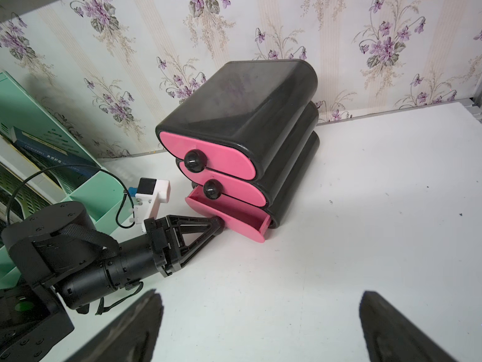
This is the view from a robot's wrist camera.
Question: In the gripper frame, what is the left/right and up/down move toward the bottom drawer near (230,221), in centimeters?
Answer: 4.7 centimeters left, 13.0 centimeters down.

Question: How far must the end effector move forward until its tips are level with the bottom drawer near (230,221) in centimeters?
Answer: 23.6 centimeters.

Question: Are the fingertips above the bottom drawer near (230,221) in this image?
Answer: No.

